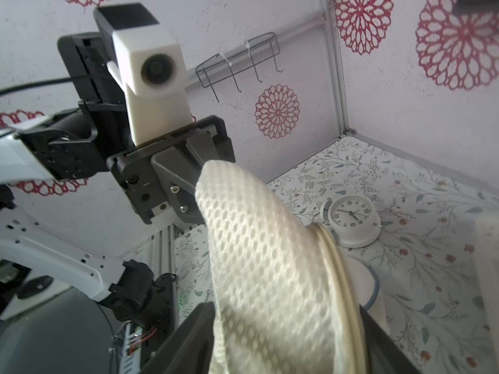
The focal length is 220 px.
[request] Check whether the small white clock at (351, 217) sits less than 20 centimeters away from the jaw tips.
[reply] no
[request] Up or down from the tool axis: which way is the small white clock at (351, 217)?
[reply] down
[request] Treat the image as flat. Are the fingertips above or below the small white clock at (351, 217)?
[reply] below
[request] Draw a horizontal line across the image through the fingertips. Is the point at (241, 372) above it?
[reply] no
